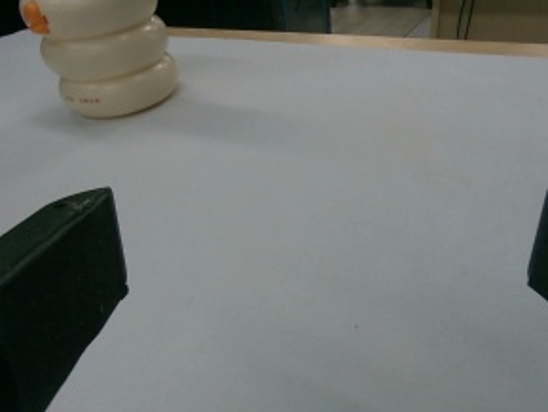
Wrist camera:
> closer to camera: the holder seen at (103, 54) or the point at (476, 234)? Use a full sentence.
Out of the holder seen at (103, 54) and the point at (476, 234), closest to the camera is the point at (476, 234).
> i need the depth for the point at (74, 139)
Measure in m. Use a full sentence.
The range from the camera to the point at (74, 139) is 0.336 m.
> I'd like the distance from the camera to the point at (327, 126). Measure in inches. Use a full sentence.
The camera is separated from the point at (327, 126) by 11.7 in.
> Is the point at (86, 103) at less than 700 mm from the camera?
yes
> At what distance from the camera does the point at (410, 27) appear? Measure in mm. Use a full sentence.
The point at (410, 27) sits 2737 mm from the camera.
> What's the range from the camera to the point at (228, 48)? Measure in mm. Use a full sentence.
The point at (228, 48) lies at roughly 480 mm from the camera.
